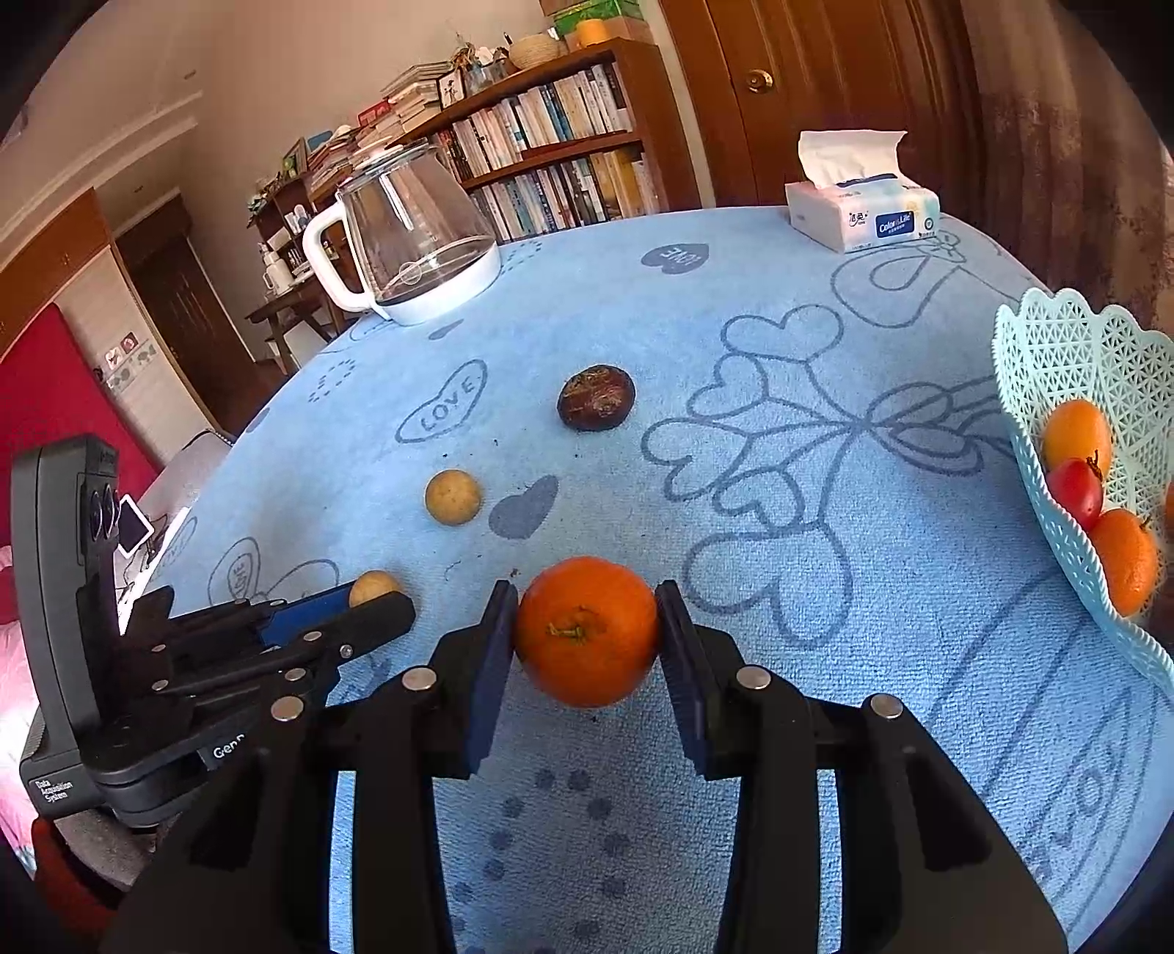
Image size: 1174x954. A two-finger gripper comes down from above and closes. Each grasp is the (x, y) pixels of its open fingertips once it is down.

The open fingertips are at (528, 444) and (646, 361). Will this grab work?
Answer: Yes

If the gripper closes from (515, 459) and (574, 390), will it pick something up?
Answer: No

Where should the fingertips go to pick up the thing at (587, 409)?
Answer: [[543, 423], [655, 385]]

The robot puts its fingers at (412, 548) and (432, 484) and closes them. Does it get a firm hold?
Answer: No

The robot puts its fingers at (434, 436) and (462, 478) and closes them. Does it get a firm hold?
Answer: No

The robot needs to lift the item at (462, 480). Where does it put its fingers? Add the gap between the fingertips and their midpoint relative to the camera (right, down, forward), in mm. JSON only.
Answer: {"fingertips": [[423, 506], [497, 503]], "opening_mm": 45, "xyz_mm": [-60, 12, 213]}

